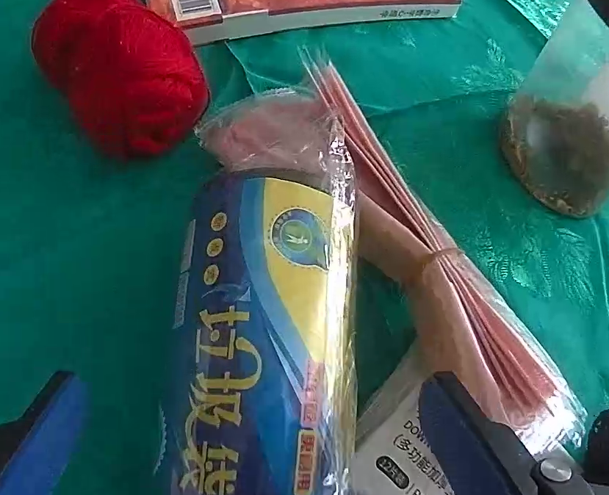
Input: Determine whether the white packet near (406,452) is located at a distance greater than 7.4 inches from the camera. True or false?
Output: False
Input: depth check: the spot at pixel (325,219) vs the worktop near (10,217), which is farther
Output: The worktop near (10,217)
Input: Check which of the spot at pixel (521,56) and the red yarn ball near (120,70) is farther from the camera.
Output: The spot at pixel (521,56)
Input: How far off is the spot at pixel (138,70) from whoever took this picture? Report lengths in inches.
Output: 6.4 inches
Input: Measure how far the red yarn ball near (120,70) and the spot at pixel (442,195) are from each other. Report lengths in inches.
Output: 6.1 inches
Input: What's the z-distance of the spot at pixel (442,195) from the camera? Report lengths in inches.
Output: 8.3 inches
